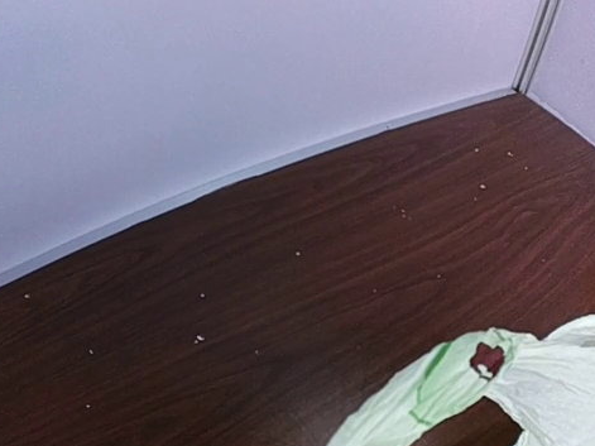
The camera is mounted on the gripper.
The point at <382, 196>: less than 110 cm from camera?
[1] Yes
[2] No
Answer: [1] Yes
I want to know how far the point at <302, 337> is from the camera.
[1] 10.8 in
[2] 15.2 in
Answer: [2] 15.2 in
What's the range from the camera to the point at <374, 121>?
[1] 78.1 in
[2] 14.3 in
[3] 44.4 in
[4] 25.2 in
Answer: [4] 25.2 in
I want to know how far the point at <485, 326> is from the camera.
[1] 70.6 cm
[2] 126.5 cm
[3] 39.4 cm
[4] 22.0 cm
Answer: [3] 39.4 cm
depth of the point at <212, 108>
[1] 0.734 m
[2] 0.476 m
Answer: [2] 0.476 m
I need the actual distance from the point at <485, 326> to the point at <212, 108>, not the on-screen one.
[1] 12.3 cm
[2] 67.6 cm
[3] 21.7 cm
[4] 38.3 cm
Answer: [4] 38.3 cm
